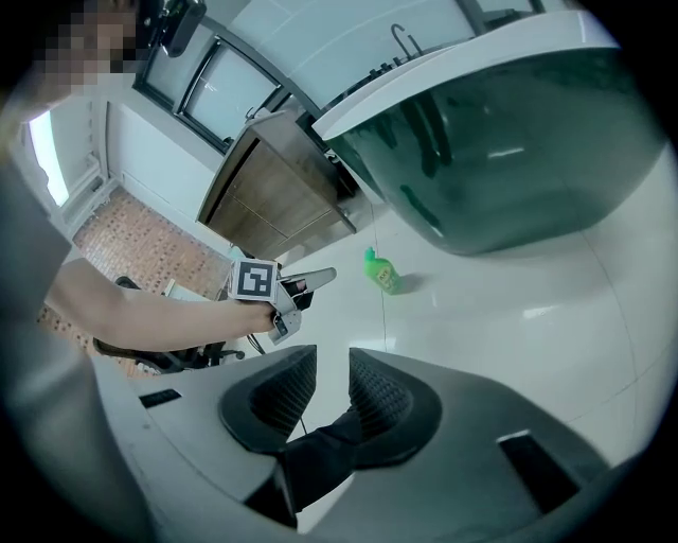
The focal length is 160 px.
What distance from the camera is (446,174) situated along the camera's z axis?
0.23 m

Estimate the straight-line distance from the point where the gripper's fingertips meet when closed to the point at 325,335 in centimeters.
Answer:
63.2

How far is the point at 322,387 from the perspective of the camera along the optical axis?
22.01 inches

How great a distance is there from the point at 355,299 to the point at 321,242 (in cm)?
55.4

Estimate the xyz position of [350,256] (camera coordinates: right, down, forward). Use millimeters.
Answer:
(77, -73, 843)

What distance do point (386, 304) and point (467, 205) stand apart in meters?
0.42

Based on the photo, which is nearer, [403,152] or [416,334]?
[403,152]

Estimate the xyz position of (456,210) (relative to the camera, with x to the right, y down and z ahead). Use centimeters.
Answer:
(27.6, -13.6, 30.4)

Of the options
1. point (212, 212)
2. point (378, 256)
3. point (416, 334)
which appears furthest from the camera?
point (212, 212)

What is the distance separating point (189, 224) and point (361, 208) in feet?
7.64

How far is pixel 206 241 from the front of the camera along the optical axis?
6.594 feet

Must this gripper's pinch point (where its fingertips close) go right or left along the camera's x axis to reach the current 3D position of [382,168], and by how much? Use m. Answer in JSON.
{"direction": "right", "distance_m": 0.104}

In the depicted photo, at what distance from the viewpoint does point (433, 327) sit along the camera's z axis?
43.4cm

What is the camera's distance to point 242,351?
3.452 feet

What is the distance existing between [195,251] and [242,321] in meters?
2.56

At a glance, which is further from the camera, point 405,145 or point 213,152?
point 213,152

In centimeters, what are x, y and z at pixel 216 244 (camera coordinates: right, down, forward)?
(-177.5, -38.0, 205.7)

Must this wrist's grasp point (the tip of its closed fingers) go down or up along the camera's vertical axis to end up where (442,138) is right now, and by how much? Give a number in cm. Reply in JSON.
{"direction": "up", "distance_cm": 24.3}

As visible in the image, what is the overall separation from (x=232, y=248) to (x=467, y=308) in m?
2.35

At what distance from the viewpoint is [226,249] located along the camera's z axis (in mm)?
2150

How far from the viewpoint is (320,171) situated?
2.615 feet

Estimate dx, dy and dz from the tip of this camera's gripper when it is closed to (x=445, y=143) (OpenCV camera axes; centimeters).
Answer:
(17.0, -24.1, 6.7)

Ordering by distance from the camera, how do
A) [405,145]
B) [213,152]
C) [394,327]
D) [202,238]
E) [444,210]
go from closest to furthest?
[405,145], [444,210], [394,327], [213,152], [202,238]

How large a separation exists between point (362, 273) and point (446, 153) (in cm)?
58.0

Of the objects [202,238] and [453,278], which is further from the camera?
[202,238]

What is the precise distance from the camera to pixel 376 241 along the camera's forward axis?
0.77 m

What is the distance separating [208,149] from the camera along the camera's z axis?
1090 mm
